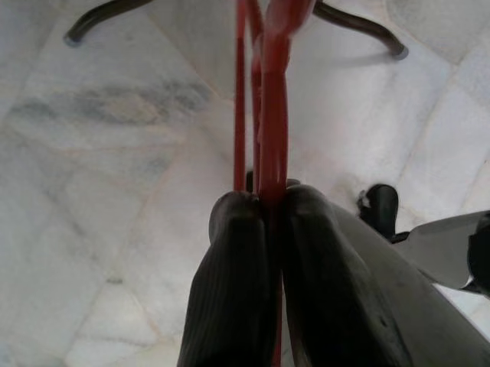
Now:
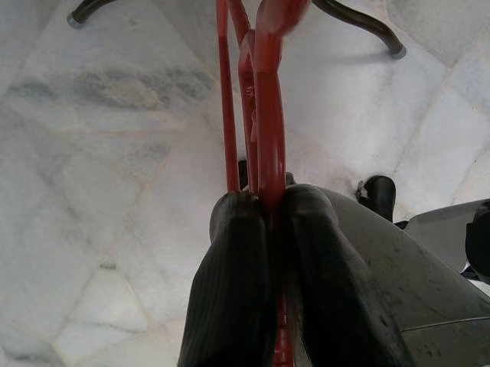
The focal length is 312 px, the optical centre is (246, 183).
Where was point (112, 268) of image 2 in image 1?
[118, 283]
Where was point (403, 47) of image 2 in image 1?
[404, 48]
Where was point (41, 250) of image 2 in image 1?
[49, 267]
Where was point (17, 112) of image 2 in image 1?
[19, 133]
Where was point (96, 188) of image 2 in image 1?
[100, 204]
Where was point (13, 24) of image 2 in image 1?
[12, 46]
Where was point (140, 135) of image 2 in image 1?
[140, 150]
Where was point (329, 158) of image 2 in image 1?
[332, 165]
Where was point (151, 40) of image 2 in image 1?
[147, 54]
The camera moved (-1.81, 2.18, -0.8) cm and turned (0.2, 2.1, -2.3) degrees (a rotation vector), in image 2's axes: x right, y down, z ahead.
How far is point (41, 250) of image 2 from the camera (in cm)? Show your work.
In image 1: (49, 267)
Lens distortion: small
Without the rotation = (49, 267) rotated by (-0.2, -2.1, 2.3) degrees = (29, 262)
Parallax in x = 29 - 41 = -12 px
Pixels from centre = 29 - 246 = -217 px
Depth = (focal length * move right - pixels from centre * move ahead) / parallax = (312 * (-1.81) - (-217) * (-0.8)) / (-12) = (-564.72 - 173.6) / (-12) = -738.32 / (-12) = 61.5 cm
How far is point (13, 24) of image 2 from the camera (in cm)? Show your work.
In image 1: (12, 46)
Lens distortion: small
Without the rotation = (12, 46) rotated by (-0.2, -2.1, 2.3) degrees = (0, 34)
Parallax in x = 0 - 13 = -13 px
Pixels from centre = 0 - 246 = -246 px
Depth = (focal length * move right - pixels from centre * move ahead) / parallax = (312 * (-1.81) - (-246) * (-0.8)) / (-13) = (-564.72 - 196.8) / (-13) = -761.52 / (-13) = 58.6 cm
